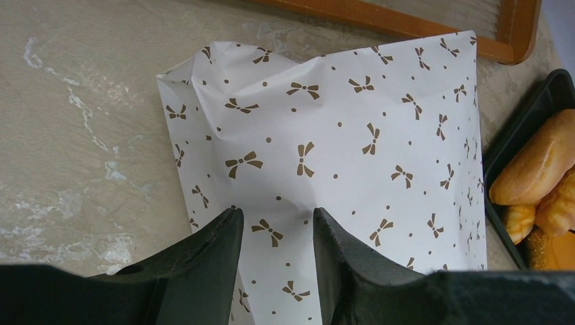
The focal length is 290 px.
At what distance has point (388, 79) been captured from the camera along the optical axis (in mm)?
181

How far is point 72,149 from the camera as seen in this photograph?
0.652 feet

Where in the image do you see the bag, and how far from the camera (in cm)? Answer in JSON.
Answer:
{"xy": [339, 115], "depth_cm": 16.4}

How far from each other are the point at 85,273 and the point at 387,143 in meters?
0.233

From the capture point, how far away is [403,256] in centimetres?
18.5

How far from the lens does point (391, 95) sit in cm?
17.9

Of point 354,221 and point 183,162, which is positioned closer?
point 354,221

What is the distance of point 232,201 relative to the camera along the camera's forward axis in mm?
154

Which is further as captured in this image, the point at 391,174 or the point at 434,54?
the point at 434,54

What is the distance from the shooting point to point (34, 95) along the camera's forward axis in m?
0.186

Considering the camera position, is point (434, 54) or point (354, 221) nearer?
point (354, 221)

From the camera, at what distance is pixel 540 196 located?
0.399 m

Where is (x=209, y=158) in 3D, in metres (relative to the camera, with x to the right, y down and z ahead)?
(-0.045, -0.004, 0.159)

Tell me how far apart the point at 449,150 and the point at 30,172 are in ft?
0.929

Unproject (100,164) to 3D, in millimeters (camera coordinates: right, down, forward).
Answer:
(-137, -1, 207)

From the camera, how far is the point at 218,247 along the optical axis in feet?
0.322

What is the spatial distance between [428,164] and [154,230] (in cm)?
20.9

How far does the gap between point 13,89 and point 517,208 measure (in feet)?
1.852
